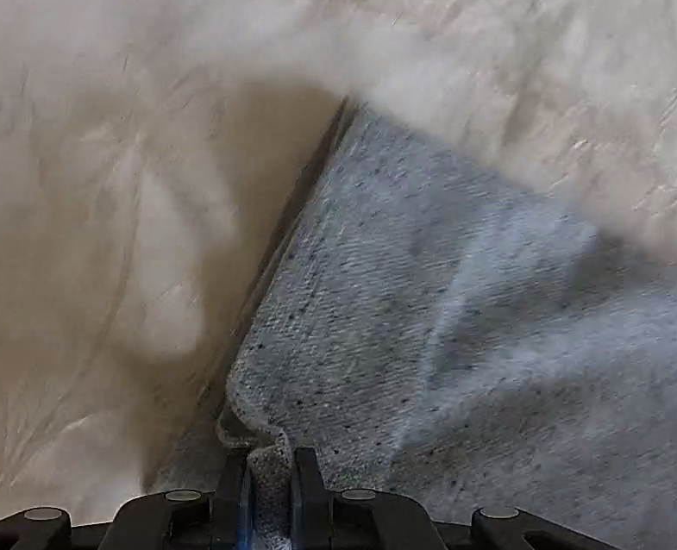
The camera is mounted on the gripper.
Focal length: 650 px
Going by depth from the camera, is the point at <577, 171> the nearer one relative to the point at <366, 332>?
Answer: No.
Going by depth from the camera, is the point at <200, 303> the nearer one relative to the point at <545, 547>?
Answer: No.
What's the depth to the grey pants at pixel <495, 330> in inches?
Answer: I'd estimate 6.3 inches.
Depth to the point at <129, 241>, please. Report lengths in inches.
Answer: Roughly 6.3 inches.
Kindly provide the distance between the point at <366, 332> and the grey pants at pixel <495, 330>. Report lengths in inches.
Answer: About 1.3 inches.
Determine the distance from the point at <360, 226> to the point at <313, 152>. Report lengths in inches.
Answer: I'd say 1.2 inches.
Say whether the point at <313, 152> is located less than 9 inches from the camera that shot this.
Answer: Yes.
